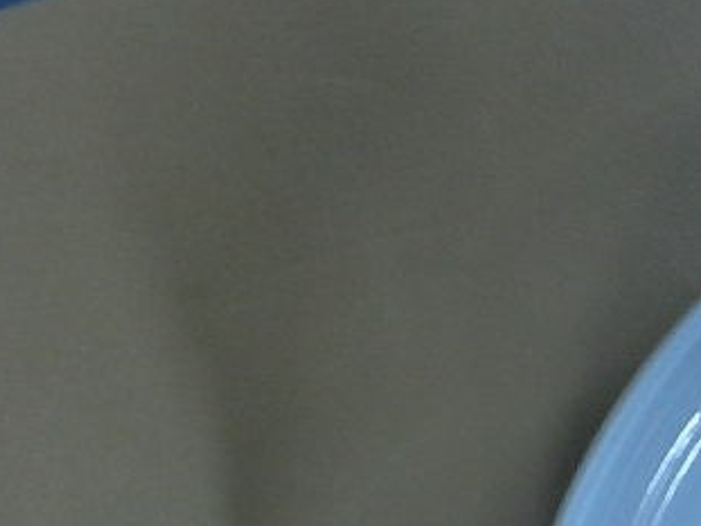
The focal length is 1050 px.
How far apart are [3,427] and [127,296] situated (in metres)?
0.028

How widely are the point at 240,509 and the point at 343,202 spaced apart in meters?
0.053

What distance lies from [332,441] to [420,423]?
15 millimetres

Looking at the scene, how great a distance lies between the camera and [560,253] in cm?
17.7

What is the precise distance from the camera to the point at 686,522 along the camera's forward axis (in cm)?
17.7

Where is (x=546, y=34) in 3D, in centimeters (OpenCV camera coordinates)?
(3.3, -3.8, 17.3)

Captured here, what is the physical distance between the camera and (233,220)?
17.0 cm

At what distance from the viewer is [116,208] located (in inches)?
6.58

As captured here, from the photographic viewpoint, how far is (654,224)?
0.586 ft

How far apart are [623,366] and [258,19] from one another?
85 millimetres

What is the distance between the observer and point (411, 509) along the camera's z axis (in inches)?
7.01

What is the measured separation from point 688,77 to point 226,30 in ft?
0.257

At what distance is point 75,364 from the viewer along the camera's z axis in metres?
0.169

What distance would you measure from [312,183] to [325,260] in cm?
1.3

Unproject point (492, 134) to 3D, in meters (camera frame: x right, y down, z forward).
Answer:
(0.024, -0.021, 0.174)

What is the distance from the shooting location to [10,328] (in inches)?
6.58

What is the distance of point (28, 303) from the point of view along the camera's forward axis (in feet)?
0.548

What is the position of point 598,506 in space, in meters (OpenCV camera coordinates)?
(0.040, 0.039, 0.168)
